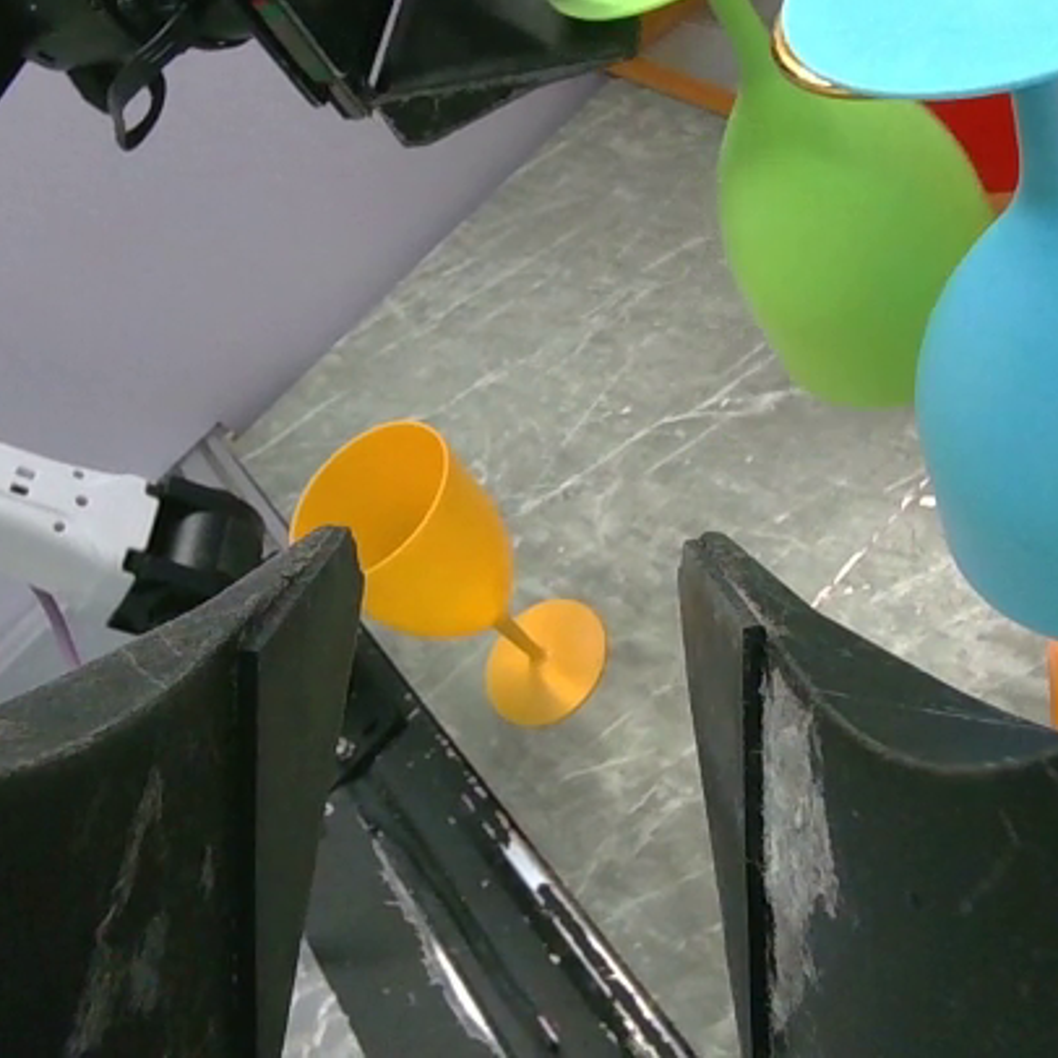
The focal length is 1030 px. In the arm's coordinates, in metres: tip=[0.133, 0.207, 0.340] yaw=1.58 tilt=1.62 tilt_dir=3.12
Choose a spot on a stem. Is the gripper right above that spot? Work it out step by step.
Stem: pixel (535, 655)
Spot straight below the gripper: (994, 1025)
Offset right in the image ≈ -0.185 m
Offset up in the image ≈ 0.194 m
Image right, in the arm's axes = (cos(yaw), sin(yaw)) = (cos(1.58), sin(1.58)) = (-0.009, 1.000)
Image up, in the arm's axes = (-sin(yaw), cos(yaw)) = (-1.000, -0.009)
Move = offset right * image right + offset up * image up = -0.185 * (-0.009, 1.000) + 0.194 * (-1.000, -0.009) = (-0.192, -0.187) m
New position = tip + move = (0.133, 0.207) + (-0.192, -0.187) = (-0.059, 0.020) m
Distance to move = sqrt((-0.192)^2 + (-0.187)^2) = 0.268 m
Lined up (within 0.02 m)? 0.268 >= 0.02, so no
